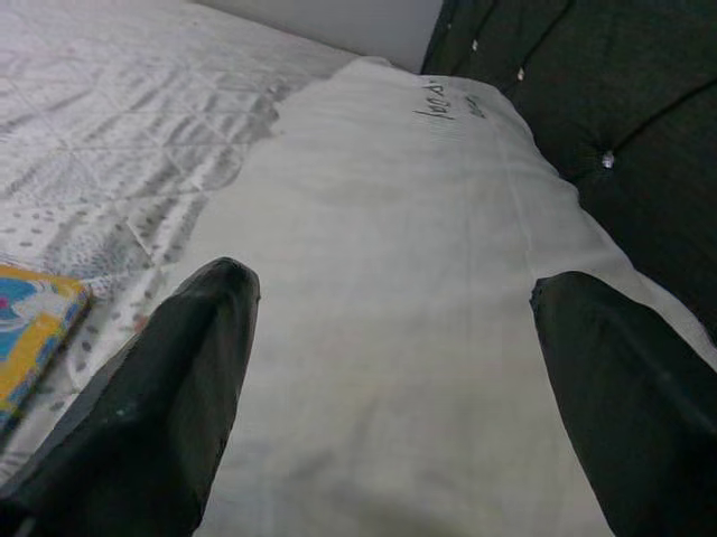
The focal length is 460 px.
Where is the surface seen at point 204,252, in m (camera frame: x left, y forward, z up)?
(0.093, 0.273, 0.007)

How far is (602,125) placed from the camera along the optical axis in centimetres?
44.9

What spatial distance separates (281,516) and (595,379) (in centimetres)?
14.3

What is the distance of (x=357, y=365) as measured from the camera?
0.197m

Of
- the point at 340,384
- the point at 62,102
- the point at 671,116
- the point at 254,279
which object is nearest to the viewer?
the point at 254,279

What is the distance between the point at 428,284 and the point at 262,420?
99 mm

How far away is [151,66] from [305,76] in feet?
1.090

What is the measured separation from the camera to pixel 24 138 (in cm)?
49.6

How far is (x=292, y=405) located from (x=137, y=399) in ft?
0.450

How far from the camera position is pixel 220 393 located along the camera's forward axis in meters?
0.077

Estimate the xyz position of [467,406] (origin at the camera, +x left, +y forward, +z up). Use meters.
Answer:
(-0.044, 0.187, -0.058)

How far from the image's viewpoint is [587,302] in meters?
0.082

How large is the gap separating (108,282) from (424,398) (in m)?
0.301

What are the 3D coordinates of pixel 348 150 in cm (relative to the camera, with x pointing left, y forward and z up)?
(0.8, 33.4, 8.3)

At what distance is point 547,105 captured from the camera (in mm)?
562

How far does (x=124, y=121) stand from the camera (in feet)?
1.958

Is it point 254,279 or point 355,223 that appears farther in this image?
point 355,223

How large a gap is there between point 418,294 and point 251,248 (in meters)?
0.101

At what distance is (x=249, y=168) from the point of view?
352 millimetres

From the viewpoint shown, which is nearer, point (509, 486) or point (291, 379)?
point (509, 486)

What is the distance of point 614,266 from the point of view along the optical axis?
268 millimetres

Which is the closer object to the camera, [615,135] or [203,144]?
[615,135]

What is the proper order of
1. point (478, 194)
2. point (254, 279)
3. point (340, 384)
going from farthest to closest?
point (478, 194) → point (340, 384) → point (254, 279)
